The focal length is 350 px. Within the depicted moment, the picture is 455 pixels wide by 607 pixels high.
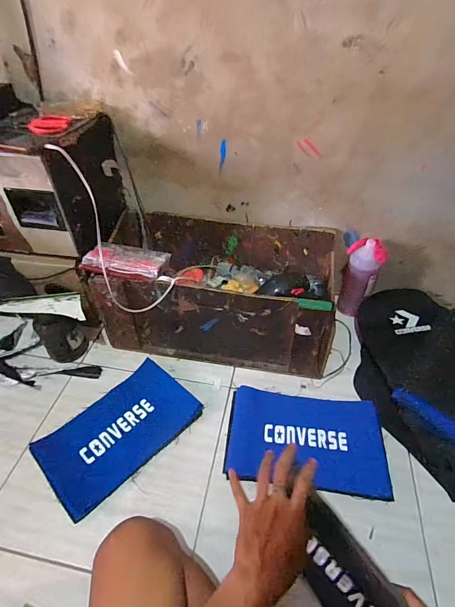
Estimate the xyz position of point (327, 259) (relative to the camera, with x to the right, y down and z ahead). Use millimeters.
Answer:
(280, -123, 973)

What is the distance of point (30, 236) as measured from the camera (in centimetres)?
84.5

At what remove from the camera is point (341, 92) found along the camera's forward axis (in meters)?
0.767

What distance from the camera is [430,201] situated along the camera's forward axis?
1007 millimetres

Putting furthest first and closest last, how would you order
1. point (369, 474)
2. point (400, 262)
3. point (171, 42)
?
point (400, 262) → point (171, 42) → point (369, 474)

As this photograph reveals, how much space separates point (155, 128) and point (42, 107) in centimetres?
29.3

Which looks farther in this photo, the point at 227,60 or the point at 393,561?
the point at 227,60

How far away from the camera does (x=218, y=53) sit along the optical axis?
786 millimetres

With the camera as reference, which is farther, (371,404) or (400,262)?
(400,262)

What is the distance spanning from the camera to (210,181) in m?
0.965

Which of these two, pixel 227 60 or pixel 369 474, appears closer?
pixel 369 474

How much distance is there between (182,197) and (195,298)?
0.362 metres

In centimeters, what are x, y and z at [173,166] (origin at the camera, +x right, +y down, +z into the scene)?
(-14.8, -37.6, 95.2)

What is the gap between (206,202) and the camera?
3.277 feet

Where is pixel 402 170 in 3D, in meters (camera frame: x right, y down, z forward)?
(0.519, -0.395, 1.024)

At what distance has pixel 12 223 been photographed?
32.37 inches

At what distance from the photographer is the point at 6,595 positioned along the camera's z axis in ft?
1.938

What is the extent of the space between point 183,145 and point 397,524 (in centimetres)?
97.2

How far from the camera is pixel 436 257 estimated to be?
105.1 centimetres

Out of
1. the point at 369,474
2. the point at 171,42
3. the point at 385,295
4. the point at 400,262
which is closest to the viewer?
the point at 369,474

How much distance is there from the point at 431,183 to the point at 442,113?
178mm

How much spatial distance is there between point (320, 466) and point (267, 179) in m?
0.705

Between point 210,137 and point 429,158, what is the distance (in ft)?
2.031
